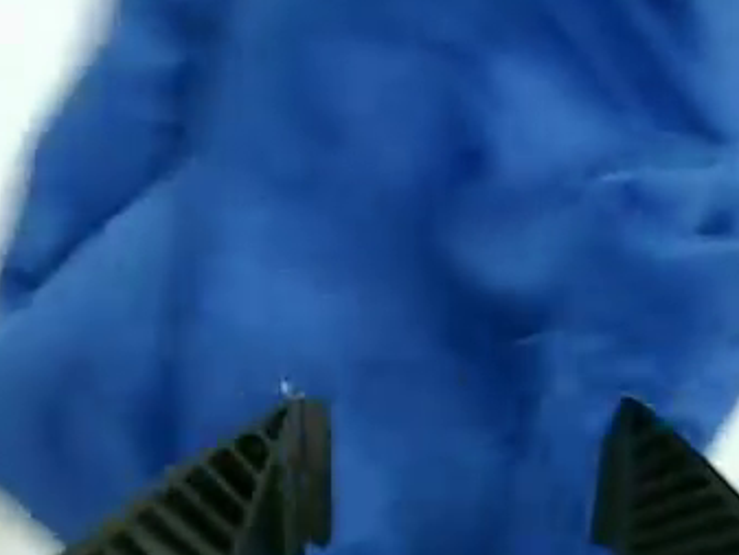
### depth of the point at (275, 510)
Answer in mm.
116 mm.

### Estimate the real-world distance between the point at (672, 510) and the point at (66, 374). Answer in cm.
11.5 cm.

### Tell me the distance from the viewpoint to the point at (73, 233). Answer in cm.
20.2 cm.

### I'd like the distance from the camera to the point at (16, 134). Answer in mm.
207 mm.

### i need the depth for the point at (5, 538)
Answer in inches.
9.3 in.

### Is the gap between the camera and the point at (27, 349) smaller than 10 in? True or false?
True.

